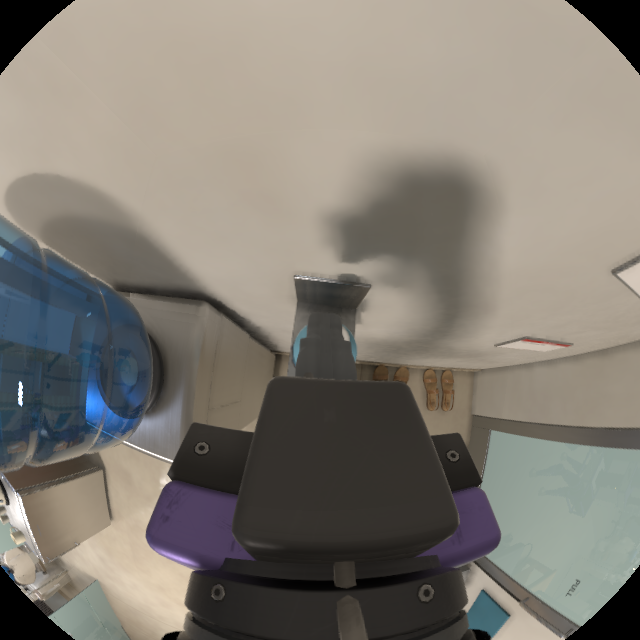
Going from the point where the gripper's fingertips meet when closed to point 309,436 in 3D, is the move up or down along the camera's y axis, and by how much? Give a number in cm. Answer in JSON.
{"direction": "down", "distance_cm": 1.6}

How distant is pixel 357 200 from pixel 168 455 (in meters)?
0.488

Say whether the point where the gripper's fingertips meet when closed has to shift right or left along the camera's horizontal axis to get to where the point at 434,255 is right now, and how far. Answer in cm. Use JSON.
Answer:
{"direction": "right", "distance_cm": 10.9}

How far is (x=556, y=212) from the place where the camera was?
4.24 inches

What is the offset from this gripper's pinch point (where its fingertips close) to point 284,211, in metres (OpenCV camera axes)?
(-0.031, -0.090, 0.012)

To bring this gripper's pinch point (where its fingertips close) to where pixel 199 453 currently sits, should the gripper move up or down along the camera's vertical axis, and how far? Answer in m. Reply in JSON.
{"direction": "down", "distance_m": 0.031}

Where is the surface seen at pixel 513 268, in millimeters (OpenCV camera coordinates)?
(208, -55, 199)

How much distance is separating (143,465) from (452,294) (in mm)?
1900

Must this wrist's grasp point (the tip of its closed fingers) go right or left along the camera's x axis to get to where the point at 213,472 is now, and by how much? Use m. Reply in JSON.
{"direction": "left", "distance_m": 0.028}

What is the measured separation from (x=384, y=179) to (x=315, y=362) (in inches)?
4.76

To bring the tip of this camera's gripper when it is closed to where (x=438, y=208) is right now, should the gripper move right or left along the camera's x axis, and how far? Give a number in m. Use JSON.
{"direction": "right", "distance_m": 0.084}

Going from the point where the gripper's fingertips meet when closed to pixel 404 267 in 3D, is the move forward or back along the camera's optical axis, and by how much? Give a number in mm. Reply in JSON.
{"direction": "forward", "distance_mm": 79}

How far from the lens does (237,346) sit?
24.45 inches

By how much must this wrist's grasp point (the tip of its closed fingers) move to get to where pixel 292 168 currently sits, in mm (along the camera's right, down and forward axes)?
(-21, -100, -34)

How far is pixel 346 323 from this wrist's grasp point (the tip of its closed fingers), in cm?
22.7

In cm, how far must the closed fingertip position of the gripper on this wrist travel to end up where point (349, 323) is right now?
22.8

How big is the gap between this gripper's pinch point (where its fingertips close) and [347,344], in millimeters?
45

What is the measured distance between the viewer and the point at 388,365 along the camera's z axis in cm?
133.8

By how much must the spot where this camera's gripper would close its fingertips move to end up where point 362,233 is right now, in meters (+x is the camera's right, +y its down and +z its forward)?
(0.034, -0.078, 0.031)

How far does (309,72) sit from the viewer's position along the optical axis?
0.069 m
